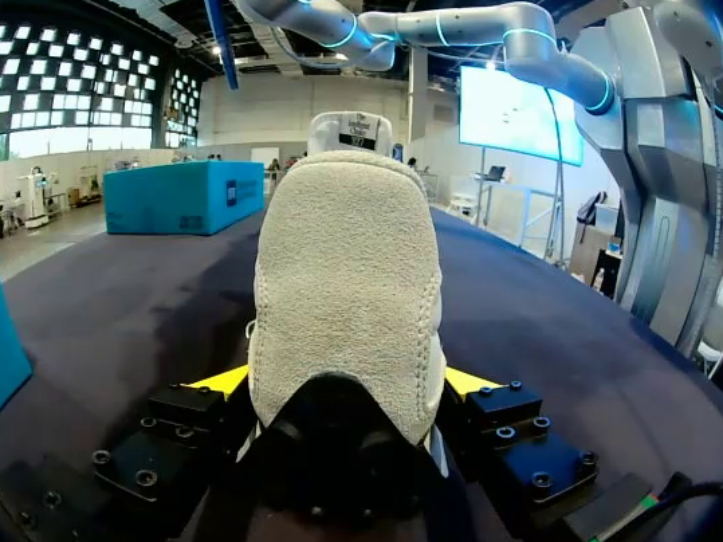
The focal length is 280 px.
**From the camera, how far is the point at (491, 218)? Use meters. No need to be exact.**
4.23 m.

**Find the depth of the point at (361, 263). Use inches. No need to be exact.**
3 in.

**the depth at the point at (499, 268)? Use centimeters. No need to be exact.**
41 cm.

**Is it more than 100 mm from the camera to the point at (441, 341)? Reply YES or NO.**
YES.

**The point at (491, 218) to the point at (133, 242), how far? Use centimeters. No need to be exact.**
466 cm.

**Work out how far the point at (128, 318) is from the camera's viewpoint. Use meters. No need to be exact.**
0.19 m.

